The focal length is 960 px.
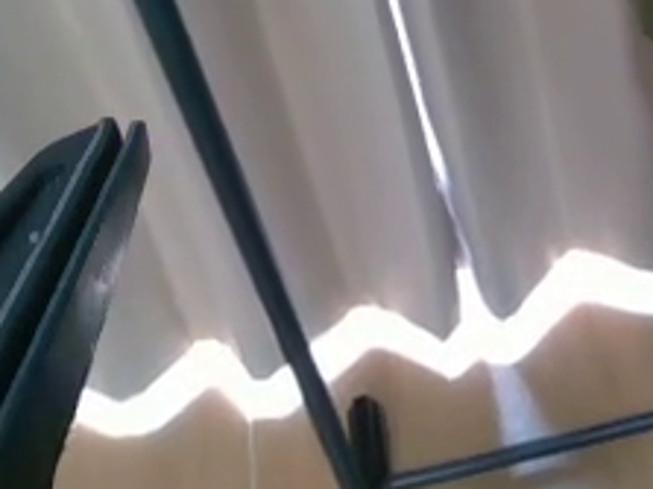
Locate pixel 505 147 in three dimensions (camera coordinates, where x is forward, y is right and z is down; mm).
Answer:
(937, 178, -97)

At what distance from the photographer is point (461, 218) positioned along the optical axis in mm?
985

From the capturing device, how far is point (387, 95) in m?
0.885

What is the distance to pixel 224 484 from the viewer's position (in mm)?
1121

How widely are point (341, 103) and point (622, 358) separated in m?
0.448

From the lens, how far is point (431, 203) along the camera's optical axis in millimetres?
970

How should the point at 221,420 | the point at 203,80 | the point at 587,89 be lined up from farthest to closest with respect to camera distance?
the point at 221,420 → the point at 587,89 → the point at 203,80

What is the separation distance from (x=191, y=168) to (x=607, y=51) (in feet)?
1.333

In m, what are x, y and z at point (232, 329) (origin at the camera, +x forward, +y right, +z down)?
(1.060, -0.099, 0.090)

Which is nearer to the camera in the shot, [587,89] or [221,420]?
[587,89]

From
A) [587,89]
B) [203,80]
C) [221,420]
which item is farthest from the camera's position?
[221,420]

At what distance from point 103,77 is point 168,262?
22.1 centimetres

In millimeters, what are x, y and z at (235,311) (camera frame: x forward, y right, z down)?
(1045, -95, 70)

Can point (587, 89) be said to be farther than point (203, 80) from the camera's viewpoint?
Yes

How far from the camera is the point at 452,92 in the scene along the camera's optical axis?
0.887m

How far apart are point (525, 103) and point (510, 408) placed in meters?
0.357

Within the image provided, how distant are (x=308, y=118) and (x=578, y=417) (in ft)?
1.458

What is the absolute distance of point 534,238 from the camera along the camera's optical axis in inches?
40.06

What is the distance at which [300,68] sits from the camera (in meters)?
0.871

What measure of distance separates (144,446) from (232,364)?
0.562ft

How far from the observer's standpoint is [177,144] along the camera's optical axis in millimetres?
905

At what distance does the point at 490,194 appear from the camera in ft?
3.170

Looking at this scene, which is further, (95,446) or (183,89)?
(95,446)
